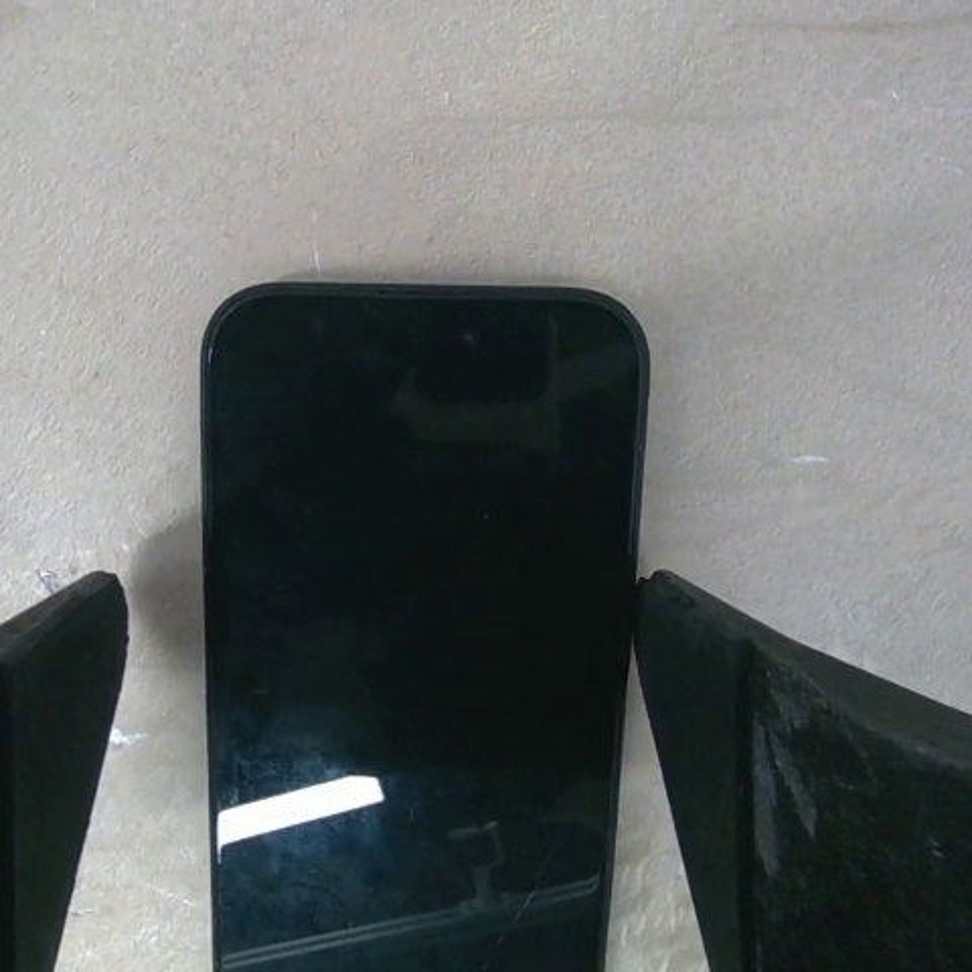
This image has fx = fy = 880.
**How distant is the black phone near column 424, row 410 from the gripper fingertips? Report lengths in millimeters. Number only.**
31

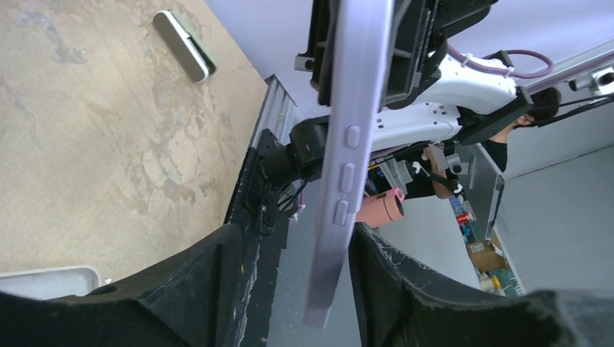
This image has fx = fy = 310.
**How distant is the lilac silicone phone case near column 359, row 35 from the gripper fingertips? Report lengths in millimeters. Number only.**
95

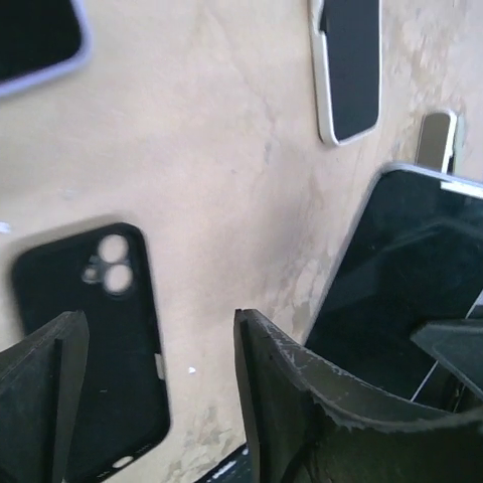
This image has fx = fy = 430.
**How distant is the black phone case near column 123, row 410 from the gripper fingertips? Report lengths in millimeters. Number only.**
146

